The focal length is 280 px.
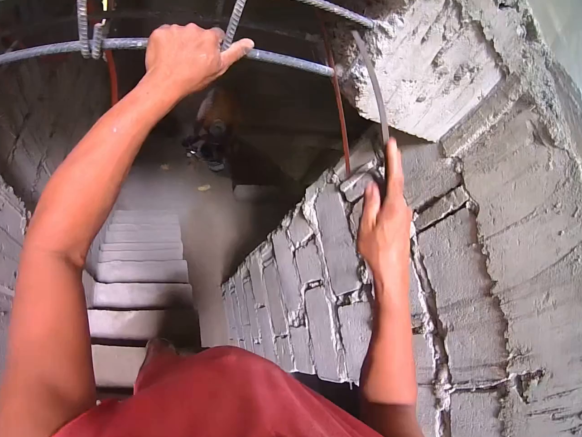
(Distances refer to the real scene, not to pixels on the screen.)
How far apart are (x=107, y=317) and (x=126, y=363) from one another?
0.287m

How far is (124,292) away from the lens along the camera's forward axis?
148.7cm

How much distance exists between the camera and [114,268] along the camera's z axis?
1.666 m

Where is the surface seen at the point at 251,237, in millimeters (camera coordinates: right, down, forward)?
(-469, 225, 3265)

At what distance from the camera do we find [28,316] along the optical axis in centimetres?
14.3

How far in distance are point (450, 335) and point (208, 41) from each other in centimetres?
73.1

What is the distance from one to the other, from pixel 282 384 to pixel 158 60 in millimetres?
444

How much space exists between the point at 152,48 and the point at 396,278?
16.68 inches

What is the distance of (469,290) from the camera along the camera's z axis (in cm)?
50.4

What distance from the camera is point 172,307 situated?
1.486m

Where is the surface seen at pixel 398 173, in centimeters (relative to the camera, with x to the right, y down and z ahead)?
(13.8, -5.6, 33.1)

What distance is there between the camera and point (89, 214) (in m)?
0.224

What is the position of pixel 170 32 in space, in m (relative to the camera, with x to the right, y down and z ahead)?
(-0.134, -0.232, 0.260)

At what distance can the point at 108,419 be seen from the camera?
13.0 centimetres

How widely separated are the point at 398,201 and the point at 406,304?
0.141 metres

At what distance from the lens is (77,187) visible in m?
0.208

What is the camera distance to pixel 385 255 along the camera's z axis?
33.7 cm
